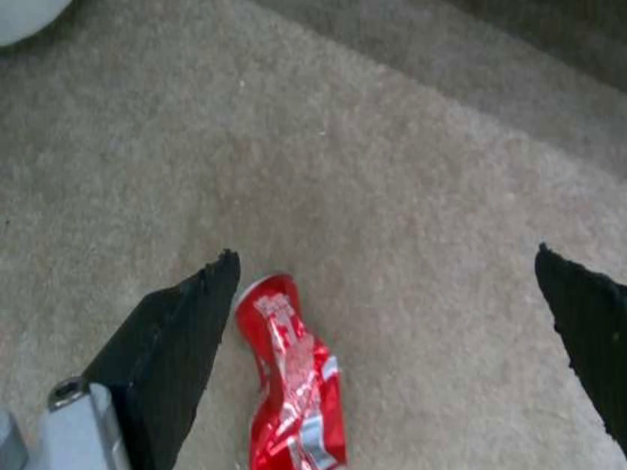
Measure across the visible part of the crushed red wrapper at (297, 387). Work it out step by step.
Real size ≈ 6.1 cm
Edges: (260, 391), (340, 383)
Size in the image = √((340 − 260)² + (391 − 383)²) = 80 px
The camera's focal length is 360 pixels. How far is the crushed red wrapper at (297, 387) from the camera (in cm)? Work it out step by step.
Distance from the camera = focal length × real size ÷ size in the image = 360 × 6.1 ÷ 80 = 27.4 cm
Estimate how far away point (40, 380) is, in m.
0.260
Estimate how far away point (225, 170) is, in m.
0.342
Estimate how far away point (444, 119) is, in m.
0.430
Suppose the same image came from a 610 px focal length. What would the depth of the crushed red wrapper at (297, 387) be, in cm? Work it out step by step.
Distance from the camera = focal length × real size ÷ size in the image = 610 × 6.1 ÷ 80 = 46.5 cm
